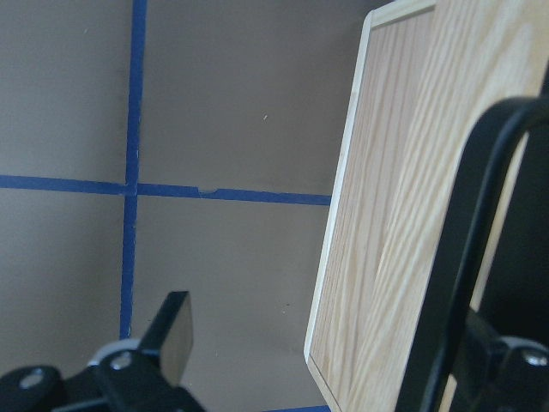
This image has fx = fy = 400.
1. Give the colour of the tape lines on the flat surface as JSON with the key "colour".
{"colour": "blue"}
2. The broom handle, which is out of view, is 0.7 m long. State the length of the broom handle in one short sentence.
The broom handle is 0.7 m long.
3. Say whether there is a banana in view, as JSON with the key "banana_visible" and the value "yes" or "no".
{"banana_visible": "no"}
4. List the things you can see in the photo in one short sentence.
I can see a grey-brown surface with strips of tape, a pale wooden object with a black curved bar in front of it, and part of a black gripper.
5. How far does the bar at (455, 283) lie from the point of view of this shot? Round it. Answer in a sentence.
The bar at (455, 283) sits 11 cm from the camera.
